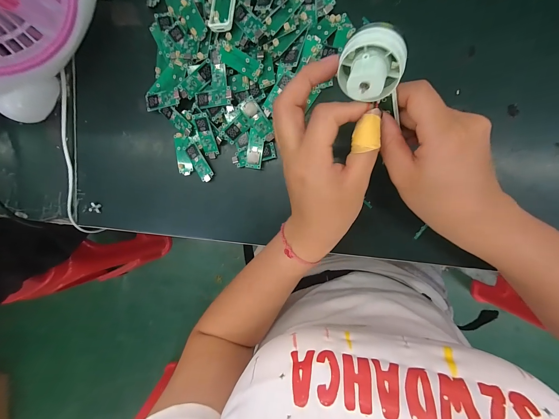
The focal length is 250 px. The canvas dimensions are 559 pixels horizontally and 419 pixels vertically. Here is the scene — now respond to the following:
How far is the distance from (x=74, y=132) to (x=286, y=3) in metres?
0.309

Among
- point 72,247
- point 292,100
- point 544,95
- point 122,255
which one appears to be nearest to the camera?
point 292,100

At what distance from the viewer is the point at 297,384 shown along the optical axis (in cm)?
15.5

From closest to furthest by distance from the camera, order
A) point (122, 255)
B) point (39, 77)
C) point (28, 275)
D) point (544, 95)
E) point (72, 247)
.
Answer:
point (544, 95)
point (39, 77)
point (28, 275)
point (72, 247)
point (122, 255)

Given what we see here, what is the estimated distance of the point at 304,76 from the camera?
158 millimetres

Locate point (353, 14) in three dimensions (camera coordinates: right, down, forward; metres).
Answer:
(0.078, -0.205, 0.258)

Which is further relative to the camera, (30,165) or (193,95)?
(30,165)

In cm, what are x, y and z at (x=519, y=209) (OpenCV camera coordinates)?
(17.8, 0.0, 18.2)

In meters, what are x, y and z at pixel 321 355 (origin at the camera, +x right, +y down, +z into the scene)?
(0.028, 0.100, 0.168)

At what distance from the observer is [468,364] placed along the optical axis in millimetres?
161

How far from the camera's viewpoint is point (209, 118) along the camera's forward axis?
10.99 inches

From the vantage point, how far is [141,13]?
11.57 inches

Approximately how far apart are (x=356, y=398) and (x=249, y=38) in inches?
12.49

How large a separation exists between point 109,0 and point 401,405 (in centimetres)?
47.1

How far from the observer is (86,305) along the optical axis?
4.235 feet

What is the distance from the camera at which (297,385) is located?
15.5 cm

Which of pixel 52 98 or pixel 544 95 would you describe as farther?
pixel 52 98

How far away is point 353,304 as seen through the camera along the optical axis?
0.952ft

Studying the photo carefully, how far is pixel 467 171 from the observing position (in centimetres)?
16.2

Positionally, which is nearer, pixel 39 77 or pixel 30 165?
pixel 39 77

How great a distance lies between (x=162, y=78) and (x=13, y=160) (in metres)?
0.260

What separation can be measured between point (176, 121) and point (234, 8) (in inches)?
5.26

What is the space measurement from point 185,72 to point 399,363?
33.8 centimetres
